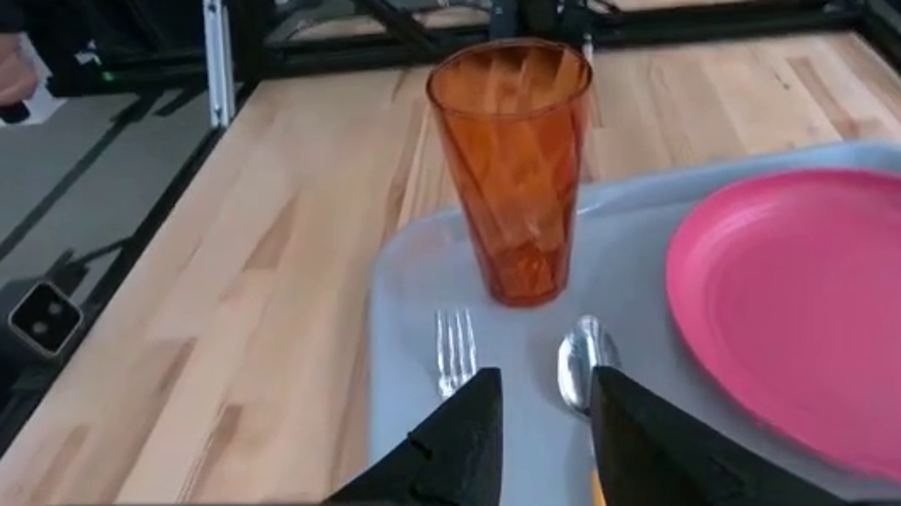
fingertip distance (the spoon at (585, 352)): 26 cm
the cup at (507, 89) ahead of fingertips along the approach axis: 26 cm
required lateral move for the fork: left
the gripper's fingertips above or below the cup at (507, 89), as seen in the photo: below
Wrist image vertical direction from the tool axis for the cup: up
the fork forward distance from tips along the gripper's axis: 24 cm
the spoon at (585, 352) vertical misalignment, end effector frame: down: 11 cm
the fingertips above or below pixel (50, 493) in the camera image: above
